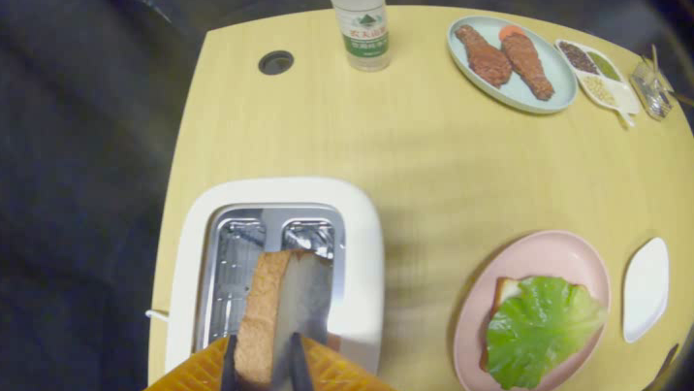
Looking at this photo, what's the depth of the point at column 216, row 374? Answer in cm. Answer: 9.3 centimetres
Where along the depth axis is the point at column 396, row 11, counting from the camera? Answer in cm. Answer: 47.8 centimetres
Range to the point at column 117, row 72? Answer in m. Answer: 0.442 metres
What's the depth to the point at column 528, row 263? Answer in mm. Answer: 295 millimetres
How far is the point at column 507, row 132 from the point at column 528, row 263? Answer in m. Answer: 0.185 metres
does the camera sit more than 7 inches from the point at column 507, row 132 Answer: yes
